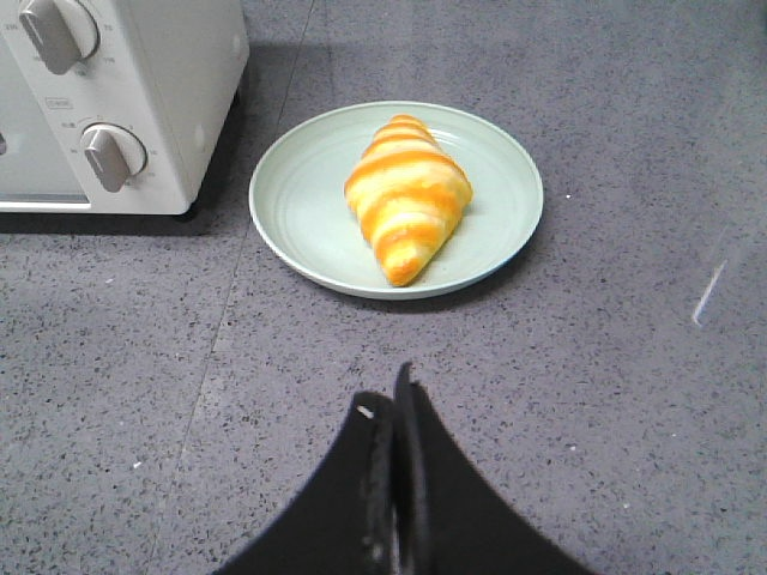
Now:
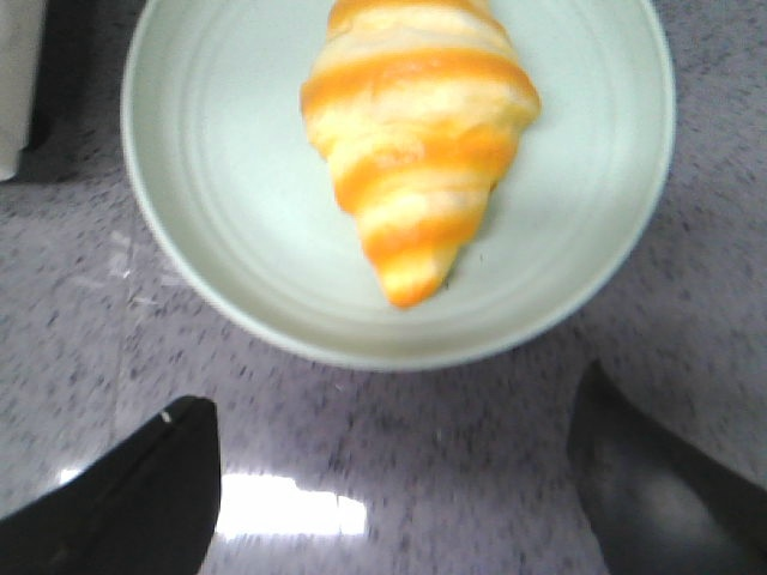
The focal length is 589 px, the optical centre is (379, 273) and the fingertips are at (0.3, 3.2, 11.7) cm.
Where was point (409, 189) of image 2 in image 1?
[401, 211]
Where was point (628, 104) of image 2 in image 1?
[521, 197]
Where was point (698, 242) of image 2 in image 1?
[572, 267]
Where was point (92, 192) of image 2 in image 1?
[218, 240]
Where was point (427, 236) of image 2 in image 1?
[410, 233]
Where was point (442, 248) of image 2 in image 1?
[419, 242]
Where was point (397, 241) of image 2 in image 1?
[394, 236]
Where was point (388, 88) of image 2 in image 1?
[391, 166]
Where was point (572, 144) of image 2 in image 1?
[494, 220]
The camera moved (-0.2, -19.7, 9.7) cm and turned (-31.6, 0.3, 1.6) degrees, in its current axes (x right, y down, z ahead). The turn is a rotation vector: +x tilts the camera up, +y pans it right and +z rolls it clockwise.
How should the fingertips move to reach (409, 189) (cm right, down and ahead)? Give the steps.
Same point in image 1: (401, 211)
Lens distortion: small
Without the rotation = (401, 211) rotated by (31.6, -0.3, -1.6) degrees = (395, -181)
Parallax in y = -181 - 189 = -370 px
Pixels from centre = -181 - 273 = -454 px
Depth = (focal length * move down - pixels from centre * move ahead) / parallax = (589 * (-19.7) - (-454) * 9.7) / (-370) = (-11603.3 - (-4403.8)) / (-370) = -7199.5 / (-370) = 19.5 cm
Right of the camera = (x - centre x) * depth / focal length = (409 - 379) * 19.5 / 589 = 1.0 cm
Down from the camera = (y - centre y) * depth / focal length = (189 - 273) * 19.5 / 589 = -2.8 cm
Offset = (right, down, depth) - fingertips = (1.0, -2.8, 19.5) - (0.3, 3.2, 11.7) = (0.7, -6.0, 7.8) cm
Is that point where the fingertips would close? no
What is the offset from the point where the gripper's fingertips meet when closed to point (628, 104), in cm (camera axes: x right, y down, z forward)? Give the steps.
Same point in image 1: (521, 197)
Lens distortion: small
Without the rotation = (521, 197) rotated by (31.6, -0.3, -1.6) degrees = (548, -208)
Parallax in y = -208 - 104 = -312 px
Pixels from centre = -208 - 273 = -481 px
Depth = (focal length * move down - pixels from centre * move ahead) / parallax = (589 * (-19.7) - (-481) * 9.7) / (-312) = (-11603.3 - (-4665.7)) / (-312) = -6937.6 / (-312) = 22.2 cm
Right of the camera = (x - centre x) * depth / focal length = (628 - 379) * 22.2 / 589 = 9.4 cm
Down from the camera = (y - centre y) * depth / focal length = (104 - 273) * 22.2 / 589 = -6.4 cm
Offset = (right, down, depth) - fingertips = (9.4, -6.4, 22.2) - (0.3, 3.2, 11.7) = (9.1, -9.6, 10.5) cm
Is that point where the fingertips would close? no
